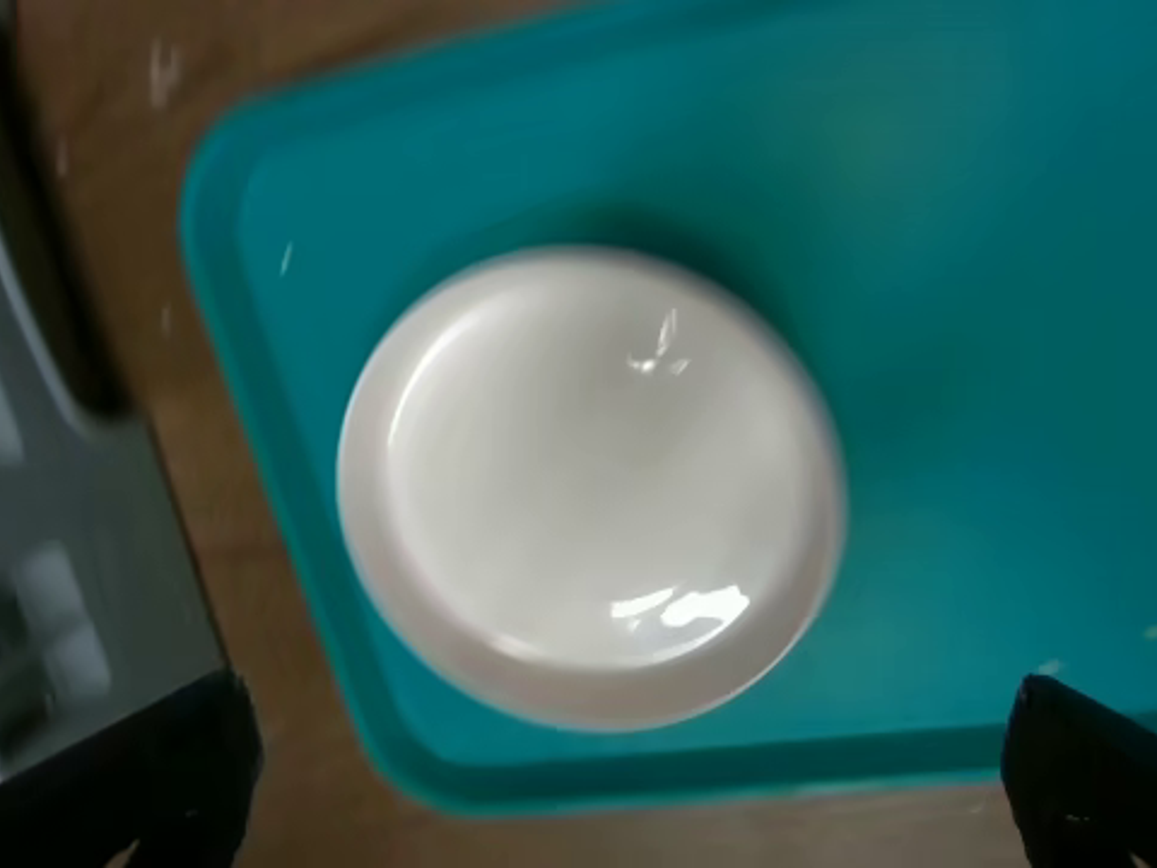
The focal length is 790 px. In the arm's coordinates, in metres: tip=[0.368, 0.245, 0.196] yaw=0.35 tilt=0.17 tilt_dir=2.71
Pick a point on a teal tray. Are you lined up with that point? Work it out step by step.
Teal tray: at (1044, 203)
Going straight down, the gripper lands at: (697, 364)
Gap right in the picture ≈ 0.111 m
Gap up in the picture ≈ 0.055 m
Picture right, in the arm's axes = (cos(yaw), sin(yaw)) = (cos(0.35), sin(0.35)) = (0.939, 0.343)
Picture up, in the arm's axes = (-sin(yaw), cos(yaw)) = (-0.343, 0.939)
Move = gap right · picture right + gap up · picture up = 0.111 · (0.939, 0.343) + 0.055 · (-0.343, 0.939) = (0.085, 0.090) m
Goal = tip + move = (0.368, 0.245) + (0.085, 0.090) = (0.453, 0.335) m
Distance to move = √(0.085² + 0.090²) = 0.124 m
Lined up (within 0.02 m)? 0.124 ≥ 0.02, so no
